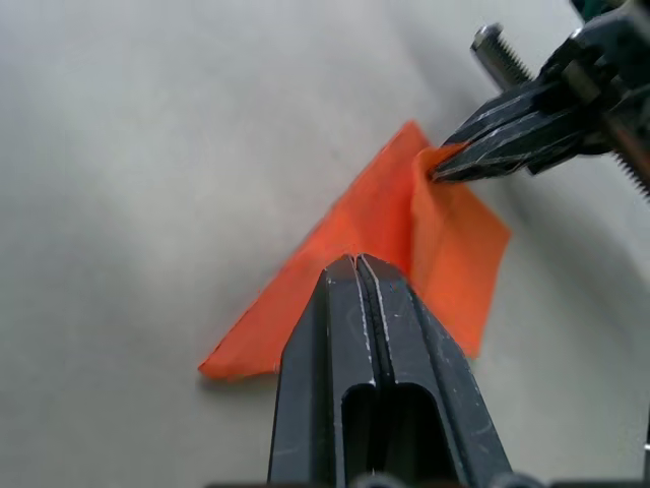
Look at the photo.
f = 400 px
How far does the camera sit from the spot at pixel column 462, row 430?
55 mm
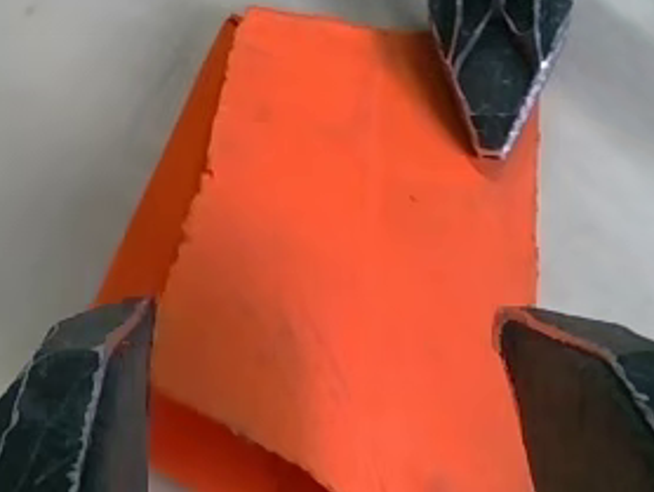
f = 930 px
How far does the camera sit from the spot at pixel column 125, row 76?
141 mm
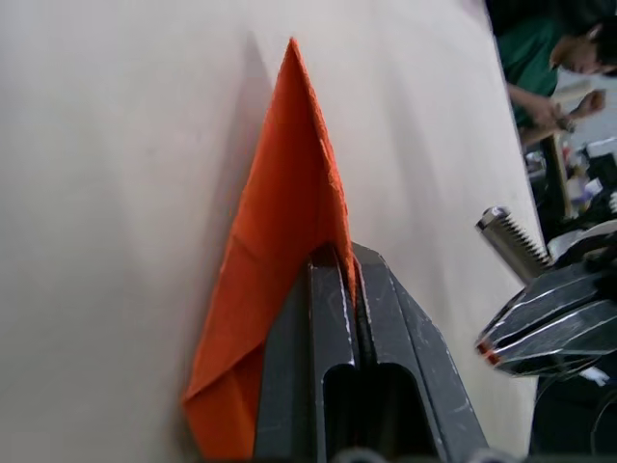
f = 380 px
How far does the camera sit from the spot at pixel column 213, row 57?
112 mm
